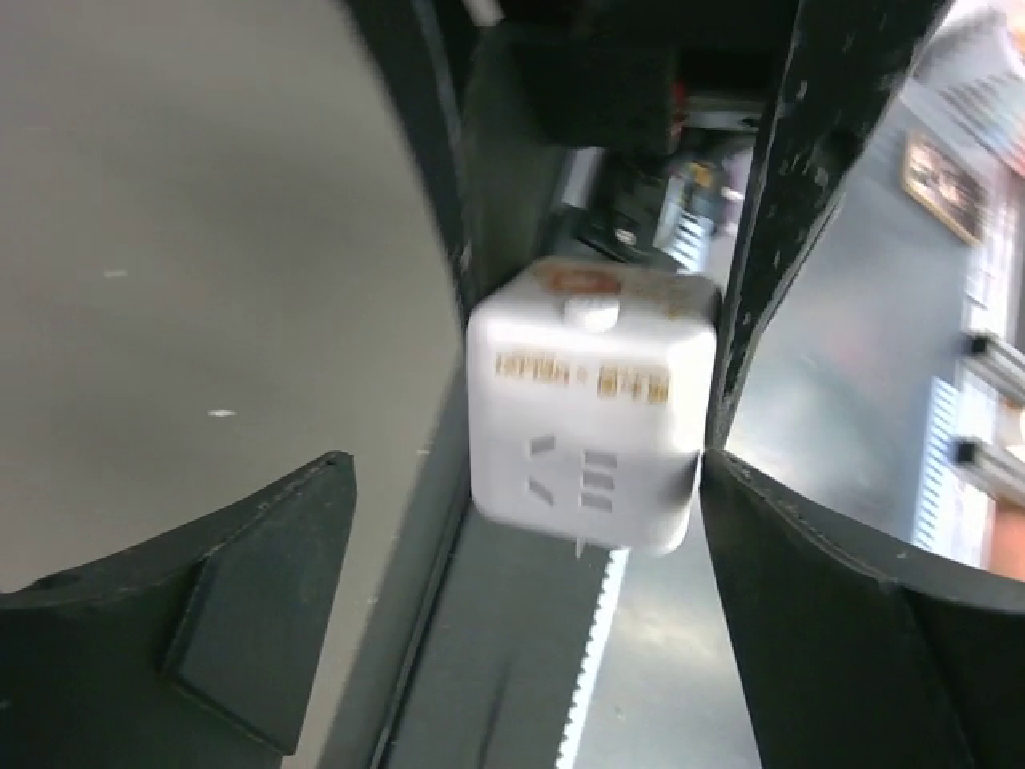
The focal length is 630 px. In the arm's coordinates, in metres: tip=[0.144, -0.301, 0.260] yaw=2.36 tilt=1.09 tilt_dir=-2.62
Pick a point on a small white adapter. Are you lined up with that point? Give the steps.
Small white adapter: at (593, 353)
Going straight down, the gripper lands at: (521, 466)
Gap right in the picture ≈ 0.005 m
Gap up in the picture ≈ 0.023 m
Picture right, in the arm's axes = (cos(yaw), sin(yaw)) = (cos(2.36), sin(2.36)) = (-0.710, 0.704)
Picture up, in the arm's axes = (-sin(yaw), cos(yaw)) = (-0.704, -0.710)
Move = gap right · picture right + gap up · picture up = 0.005 · (-0.710, 0.704) + 0.023 · (-0.704, -0.710) = (-0.020, -0.013) m
New position = tip + move = (0.144, -0.301) + (-0.020, -0.013) = (0.124, -0.314) m
Distance to move = √((-0.020)² + (-0.013)²) = 0.024 m
Lined up (within 0.02 m)? 0.024 ≥ 0.02, so no
